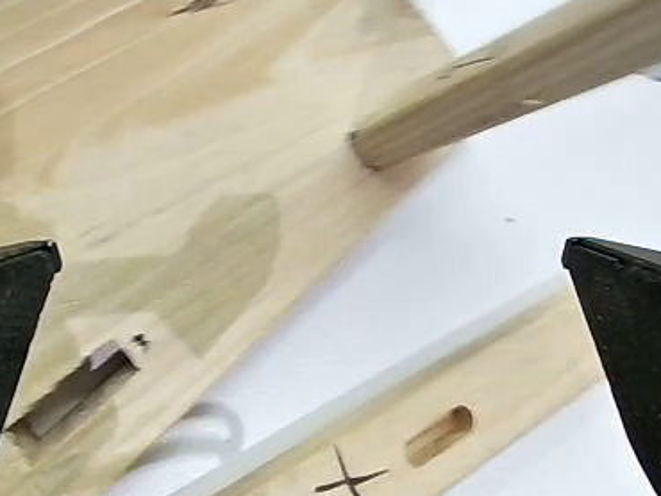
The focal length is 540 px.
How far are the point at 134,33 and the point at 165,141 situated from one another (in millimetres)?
39

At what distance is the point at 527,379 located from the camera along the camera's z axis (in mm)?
216

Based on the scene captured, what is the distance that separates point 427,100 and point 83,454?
0.146 meters

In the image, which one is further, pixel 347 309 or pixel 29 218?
pixel 347 309

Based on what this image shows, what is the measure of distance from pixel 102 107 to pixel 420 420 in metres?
0.152

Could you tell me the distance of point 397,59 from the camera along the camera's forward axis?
216 mm

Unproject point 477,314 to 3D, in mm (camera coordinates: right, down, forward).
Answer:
(63, 28, 238)

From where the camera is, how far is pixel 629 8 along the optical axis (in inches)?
4.65

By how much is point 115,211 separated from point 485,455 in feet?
0.507

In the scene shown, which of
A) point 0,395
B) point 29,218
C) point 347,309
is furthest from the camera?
point 347,309

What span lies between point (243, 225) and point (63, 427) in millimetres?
80

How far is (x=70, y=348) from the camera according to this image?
0.156m

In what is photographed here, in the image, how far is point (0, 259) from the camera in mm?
79

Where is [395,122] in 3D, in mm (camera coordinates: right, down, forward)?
(22, -42, 181)

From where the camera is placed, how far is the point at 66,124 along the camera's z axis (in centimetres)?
16.5

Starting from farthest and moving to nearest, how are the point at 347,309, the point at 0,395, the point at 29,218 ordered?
the point at 347,309
the point at 29,218
the point at 0,395

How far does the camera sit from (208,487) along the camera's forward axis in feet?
0.611

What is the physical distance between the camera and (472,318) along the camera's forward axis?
237mm

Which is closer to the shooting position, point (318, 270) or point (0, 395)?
point (0, 395)

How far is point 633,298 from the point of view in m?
0.082

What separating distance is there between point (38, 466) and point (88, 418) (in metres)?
0.017

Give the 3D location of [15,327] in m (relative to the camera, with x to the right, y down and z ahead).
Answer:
(-0.049, 0.012, 0.083)
